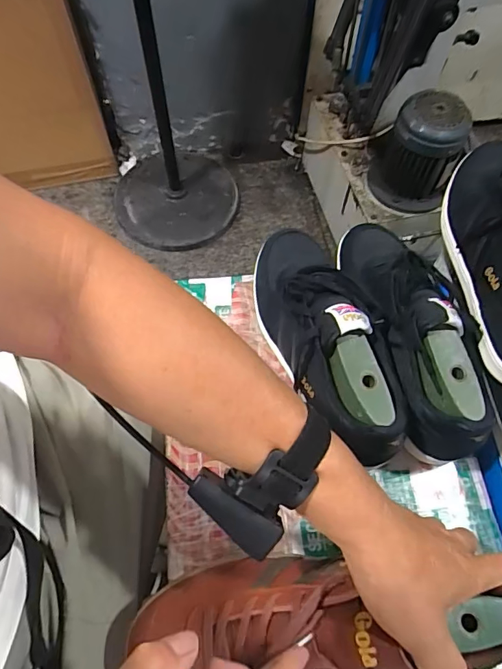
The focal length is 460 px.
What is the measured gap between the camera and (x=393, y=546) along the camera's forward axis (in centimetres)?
28.7

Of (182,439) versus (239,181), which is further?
(239,181)

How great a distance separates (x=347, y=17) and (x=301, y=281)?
97.0 cm

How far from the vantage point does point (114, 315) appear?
25.0cm

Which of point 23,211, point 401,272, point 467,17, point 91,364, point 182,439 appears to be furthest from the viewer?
point 467,17

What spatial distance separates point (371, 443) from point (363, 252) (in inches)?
8.89

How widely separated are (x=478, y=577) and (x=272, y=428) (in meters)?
0.194

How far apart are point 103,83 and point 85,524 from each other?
1.346 metres

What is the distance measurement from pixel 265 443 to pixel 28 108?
1.456 m

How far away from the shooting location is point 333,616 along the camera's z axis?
31.8cm

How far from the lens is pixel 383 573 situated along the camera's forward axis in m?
0.286

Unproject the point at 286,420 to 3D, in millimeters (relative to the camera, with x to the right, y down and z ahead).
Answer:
(22, 53, 283)

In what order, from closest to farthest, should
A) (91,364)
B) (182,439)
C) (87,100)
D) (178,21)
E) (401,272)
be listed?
(91,364) < (182,439) < (401,272) < (178,21) < (87,100)

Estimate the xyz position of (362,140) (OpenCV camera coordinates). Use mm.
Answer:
(299, -522, 1233)

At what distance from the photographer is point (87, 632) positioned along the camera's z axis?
0.395 m

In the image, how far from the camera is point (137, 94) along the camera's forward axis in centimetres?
135.9

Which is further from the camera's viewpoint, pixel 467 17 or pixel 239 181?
pixel 239 181

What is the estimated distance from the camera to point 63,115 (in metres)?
1.378

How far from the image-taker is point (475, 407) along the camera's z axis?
39.1 centimetres

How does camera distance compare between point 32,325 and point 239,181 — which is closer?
point 32,325

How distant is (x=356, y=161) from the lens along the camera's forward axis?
1.254 metres

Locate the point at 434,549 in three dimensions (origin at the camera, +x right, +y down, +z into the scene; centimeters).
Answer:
(12.5, 14.7, 31.3)

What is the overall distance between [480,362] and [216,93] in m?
1.309
